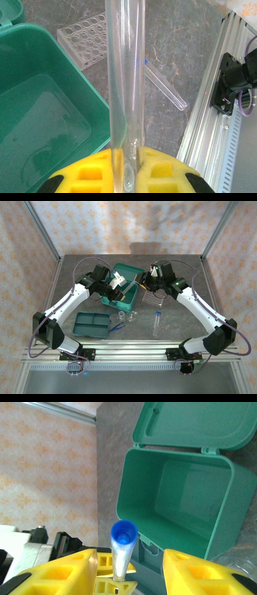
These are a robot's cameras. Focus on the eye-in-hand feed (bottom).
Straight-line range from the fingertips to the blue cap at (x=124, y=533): 0.015 metres.
